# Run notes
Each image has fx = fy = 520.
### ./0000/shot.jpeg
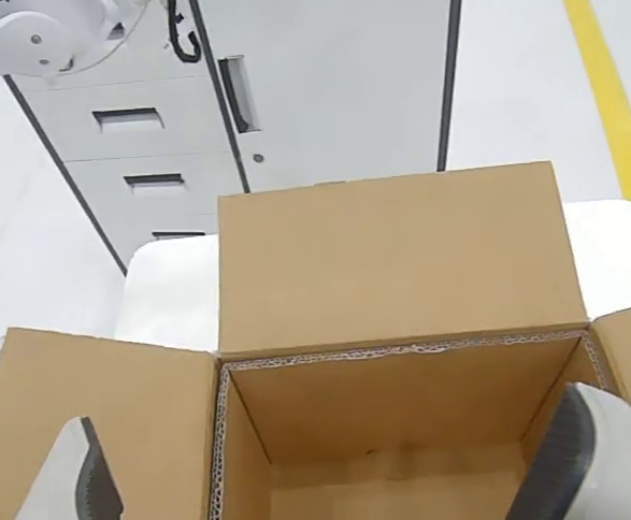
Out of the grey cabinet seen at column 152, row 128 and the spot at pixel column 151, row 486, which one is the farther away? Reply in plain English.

That's the grey cabinet seen at column 152, row 128.

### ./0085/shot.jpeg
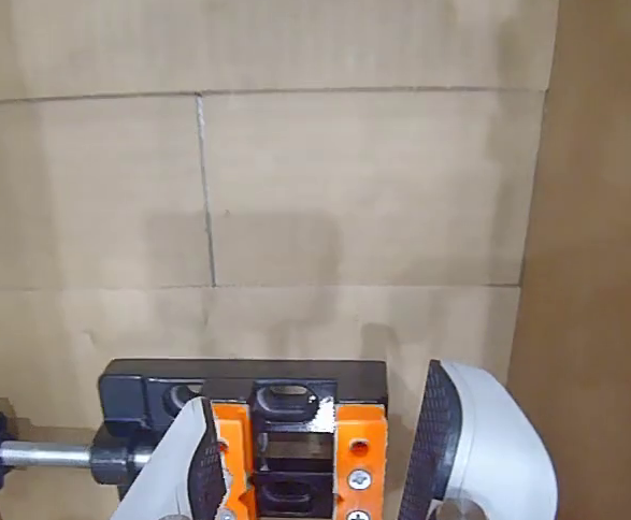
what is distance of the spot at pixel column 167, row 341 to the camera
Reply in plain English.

198 mm, roughly.

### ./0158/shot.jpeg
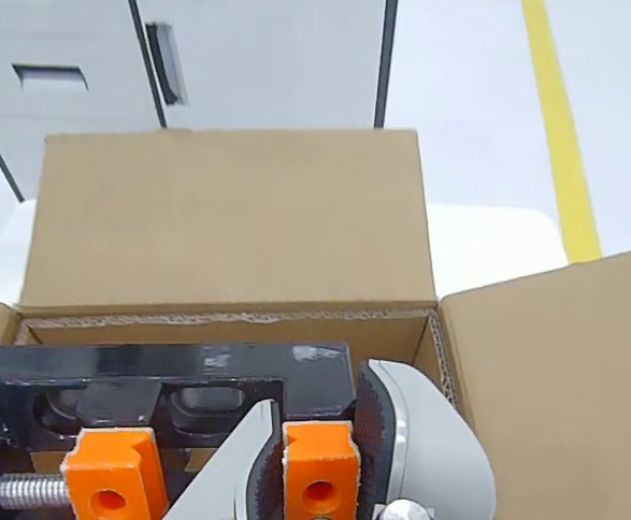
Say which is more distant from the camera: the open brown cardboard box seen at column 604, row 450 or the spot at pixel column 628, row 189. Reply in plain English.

The farther one is the spot at pixel column 628, row 189.

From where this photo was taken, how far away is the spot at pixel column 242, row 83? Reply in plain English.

Maybe 888 mm.

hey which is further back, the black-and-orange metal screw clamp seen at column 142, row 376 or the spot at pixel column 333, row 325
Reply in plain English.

My answer is the spot at pixel column 333, row 325.

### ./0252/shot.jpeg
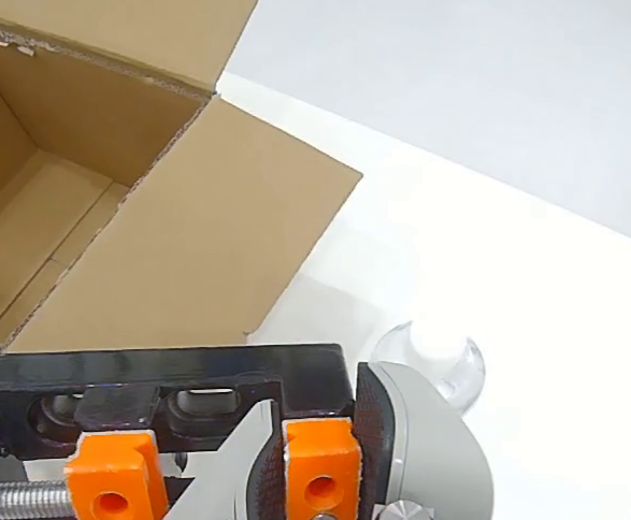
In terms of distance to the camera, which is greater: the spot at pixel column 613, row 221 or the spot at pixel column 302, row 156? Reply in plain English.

My answer is the spot at pixel column 613, row 221.

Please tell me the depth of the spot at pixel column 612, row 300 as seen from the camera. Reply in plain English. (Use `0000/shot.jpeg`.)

It's 523 mm away.

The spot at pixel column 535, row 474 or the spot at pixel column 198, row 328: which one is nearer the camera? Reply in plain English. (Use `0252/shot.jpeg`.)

That would be the spot at pixel column 198, row 328.

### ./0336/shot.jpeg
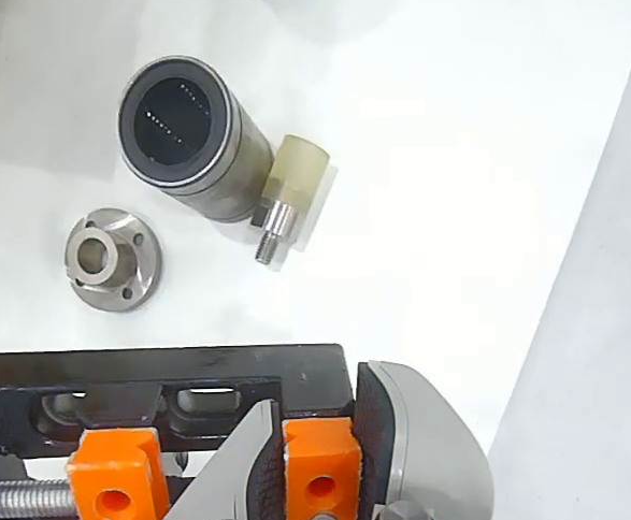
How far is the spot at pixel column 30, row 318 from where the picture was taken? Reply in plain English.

Roughly 311 mm.

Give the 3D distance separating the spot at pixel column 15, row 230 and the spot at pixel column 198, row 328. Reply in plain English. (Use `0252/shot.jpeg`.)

It's about 365 mm.

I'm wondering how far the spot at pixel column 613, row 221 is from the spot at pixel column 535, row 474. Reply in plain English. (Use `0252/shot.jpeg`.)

That's roughly 1098 mm.

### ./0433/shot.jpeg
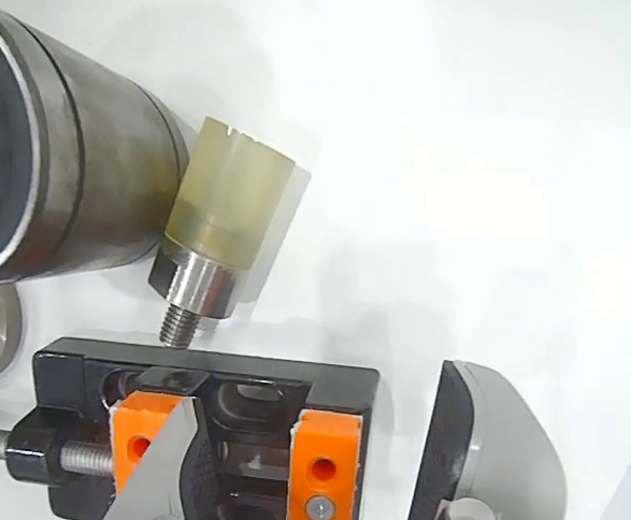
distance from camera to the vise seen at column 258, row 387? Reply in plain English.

128 mm from the camera.

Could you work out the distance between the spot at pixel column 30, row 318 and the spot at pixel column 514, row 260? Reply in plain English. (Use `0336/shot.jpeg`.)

Looks like 277 mm.

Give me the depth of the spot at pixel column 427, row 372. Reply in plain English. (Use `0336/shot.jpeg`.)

Close to 268 mm.

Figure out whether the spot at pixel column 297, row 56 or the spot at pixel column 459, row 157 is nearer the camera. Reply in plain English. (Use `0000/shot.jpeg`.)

The nearer one is the spot at pixel column 297, row 56.

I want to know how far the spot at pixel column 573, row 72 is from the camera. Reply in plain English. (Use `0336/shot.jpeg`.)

About 276 mm.

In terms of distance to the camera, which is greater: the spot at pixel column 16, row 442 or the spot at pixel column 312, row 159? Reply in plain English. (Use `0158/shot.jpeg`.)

Probably the spot at pixel column 312, row 159.

